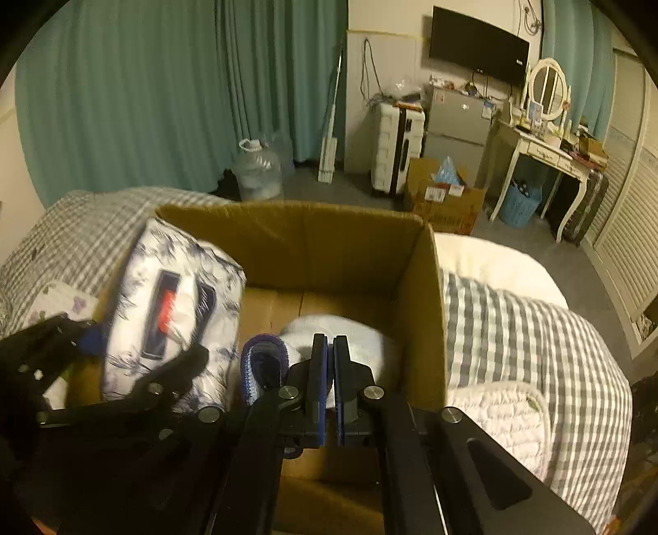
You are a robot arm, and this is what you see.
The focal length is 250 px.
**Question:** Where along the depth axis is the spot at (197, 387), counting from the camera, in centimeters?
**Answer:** 10.7 cm

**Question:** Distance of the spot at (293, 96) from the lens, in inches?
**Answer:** 60.5 in

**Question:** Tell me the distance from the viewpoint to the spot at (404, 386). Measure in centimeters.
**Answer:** 15.1 cm

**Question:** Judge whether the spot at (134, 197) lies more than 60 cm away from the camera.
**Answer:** No

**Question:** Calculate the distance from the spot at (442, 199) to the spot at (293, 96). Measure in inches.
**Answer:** 52.1 in

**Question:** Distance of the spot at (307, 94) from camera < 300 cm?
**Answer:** Yes

